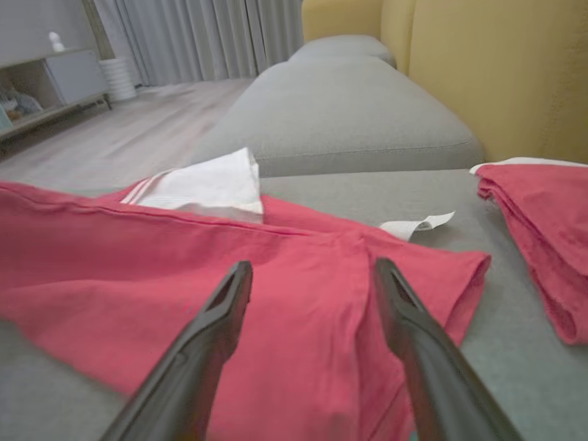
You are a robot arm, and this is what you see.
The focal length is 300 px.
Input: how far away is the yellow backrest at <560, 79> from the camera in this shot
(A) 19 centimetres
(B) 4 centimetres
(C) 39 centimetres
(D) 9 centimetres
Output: (C) 39 centimetres
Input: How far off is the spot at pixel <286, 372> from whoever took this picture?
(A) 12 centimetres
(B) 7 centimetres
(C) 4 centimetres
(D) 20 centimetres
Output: (A) 12 centimetres
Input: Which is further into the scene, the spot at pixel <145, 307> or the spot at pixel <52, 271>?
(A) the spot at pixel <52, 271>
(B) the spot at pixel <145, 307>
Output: (A) the spot at pixel <52, 271>
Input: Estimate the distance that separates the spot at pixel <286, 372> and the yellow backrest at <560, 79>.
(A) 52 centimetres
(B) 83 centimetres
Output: (A) 52 centimetres
